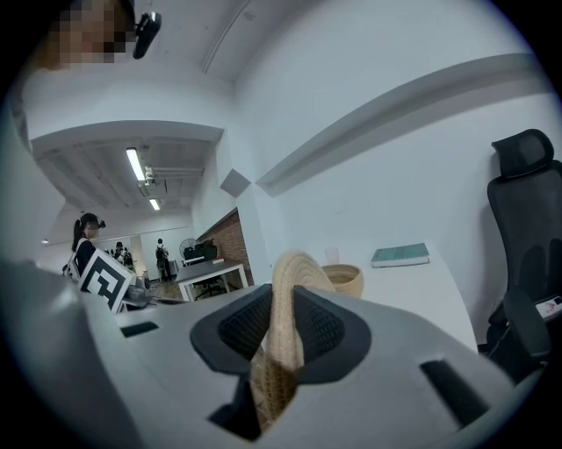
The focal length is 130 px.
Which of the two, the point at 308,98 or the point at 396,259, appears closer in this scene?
the point at 396,259

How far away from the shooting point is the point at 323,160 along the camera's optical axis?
0.782 m

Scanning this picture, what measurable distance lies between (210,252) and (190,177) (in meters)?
2.029

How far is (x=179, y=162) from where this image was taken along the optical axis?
264.4cm

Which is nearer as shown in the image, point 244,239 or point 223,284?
point 244,239

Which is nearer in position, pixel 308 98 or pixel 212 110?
pixel 308 98

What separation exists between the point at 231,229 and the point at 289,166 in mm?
1574

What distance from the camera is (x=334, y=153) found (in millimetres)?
725

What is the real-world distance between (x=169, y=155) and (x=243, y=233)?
9.220 ft

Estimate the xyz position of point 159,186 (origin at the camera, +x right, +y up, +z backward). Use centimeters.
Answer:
(-337.5, 91.7, -284.7)

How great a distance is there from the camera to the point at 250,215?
1180 mm

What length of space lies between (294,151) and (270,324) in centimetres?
84.5

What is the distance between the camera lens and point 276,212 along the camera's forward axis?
117.9 centimetres

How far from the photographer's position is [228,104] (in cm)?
119.9

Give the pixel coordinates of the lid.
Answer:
(289, 279)

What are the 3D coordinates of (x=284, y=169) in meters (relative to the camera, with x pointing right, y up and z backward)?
(0.022, 0.389, -0.996)

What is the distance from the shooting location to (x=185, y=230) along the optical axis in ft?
16.388

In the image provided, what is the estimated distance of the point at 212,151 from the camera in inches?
87.46
